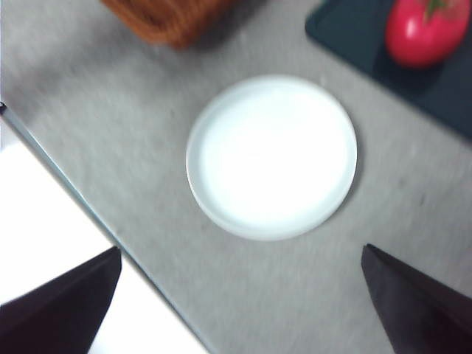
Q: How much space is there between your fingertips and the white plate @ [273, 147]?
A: ~26.5 centimetres
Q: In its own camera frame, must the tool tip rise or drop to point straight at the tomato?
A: up
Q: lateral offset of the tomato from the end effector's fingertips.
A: right: 17.3 centimetres
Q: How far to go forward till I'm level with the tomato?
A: ~23.9 centimetres
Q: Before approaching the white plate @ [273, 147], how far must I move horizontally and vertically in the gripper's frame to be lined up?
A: right: 3.5 centimetres, down: 3.4 centimetres
